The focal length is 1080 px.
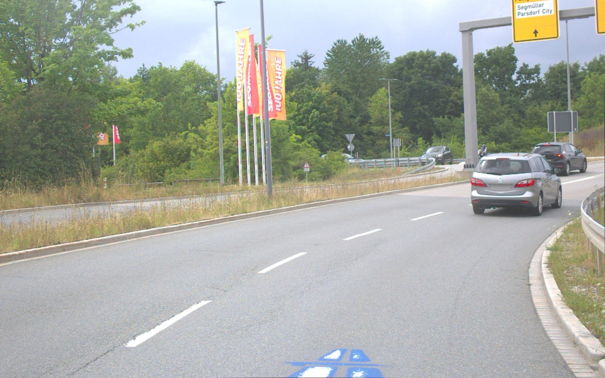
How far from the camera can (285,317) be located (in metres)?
10.8

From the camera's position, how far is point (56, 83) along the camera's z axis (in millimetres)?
37826

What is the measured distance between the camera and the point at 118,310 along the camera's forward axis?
1123cm

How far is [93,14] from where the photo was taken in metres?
39.6

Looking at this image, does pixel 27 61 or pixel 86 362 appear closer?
pixel 86 362

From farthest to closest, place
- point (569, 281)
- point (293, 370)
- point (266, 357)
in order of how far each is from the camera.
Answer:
point (569, 281)
point (266, 357)
point (293, 370)

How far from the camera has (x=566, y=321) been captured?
10.8 m

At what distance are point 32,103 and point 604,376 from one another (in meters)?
31.6

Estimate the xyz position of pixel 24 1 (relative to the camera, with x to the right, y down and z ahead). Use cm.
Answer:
(-1047, -695, 4099)

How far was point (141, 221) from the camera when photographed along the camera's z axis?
21.7 meters

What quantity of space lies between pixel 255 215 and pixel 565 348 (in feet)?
56.5

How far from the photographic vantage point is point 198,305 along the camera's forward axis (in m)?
11.6

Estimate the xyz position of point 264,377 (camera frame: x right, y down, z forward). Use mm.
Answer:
(-259, 1385, 7842)

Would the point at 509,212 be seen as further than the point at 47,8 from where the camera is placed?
No

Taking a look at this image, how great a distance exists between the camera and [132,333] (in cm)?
983

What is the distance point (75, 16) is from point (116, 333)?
31.0 m

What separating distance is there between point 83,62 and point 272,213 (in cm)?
1375

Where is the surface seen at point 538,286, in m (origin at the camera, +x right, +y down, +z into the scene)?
(3.04, 1.29, 13.77)

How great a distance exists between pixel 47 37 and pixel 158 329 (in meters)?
31.5

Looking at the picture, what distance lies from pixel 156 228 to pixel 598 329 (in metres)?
13.2

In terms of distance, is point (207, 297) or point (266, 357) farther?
point (207, 297)

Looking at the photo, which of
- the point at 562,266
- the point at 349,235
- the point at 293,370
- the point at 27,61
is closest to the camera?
the point at 293,370

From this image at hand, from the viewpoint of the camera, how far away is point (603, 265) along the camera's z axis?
15.0m
